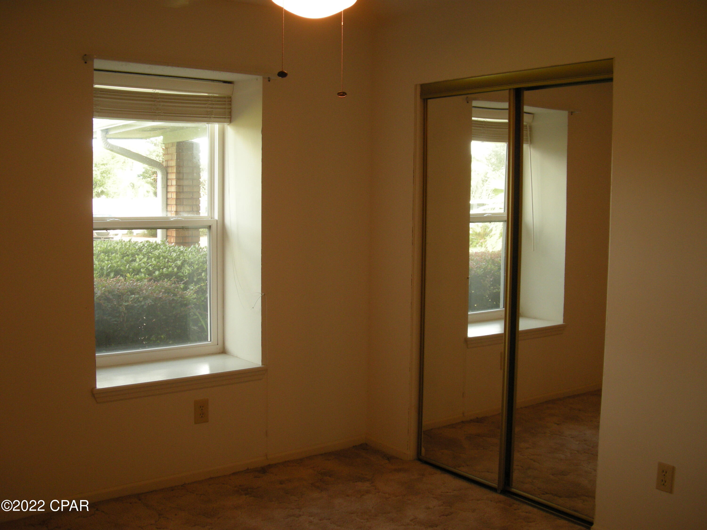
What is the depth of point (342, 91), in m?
2.256
